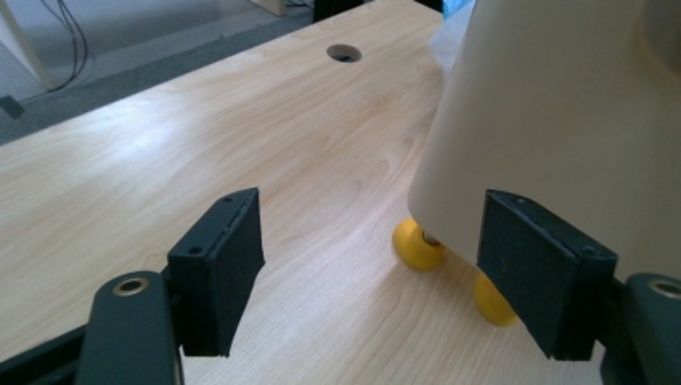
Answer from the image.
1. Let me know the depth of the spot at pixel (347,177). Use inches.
13.2
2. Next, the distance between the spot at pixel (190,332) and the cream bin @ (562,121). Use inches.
5.4
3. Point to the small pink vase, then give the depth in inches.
no small pink vase visible
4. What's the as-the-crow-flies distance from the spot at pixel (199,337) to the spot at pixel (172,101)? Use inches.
14.2
